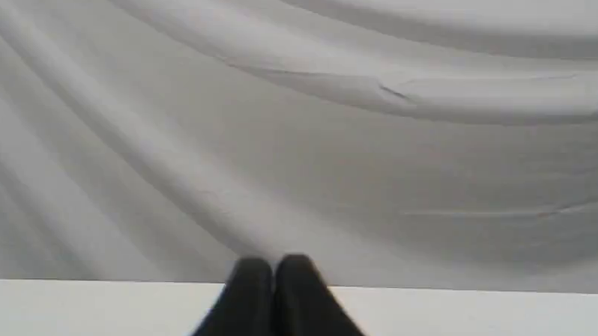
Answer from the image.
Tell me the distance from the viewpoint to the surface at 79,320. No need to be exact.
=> About 0.7 m.
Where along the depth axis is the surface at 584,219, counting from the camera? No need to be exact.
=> About 1.4 m.
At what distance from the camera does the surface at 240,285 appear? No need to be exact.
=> About 0.1 m.
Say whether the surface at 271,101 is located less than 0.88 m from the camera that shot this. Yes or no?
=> No.
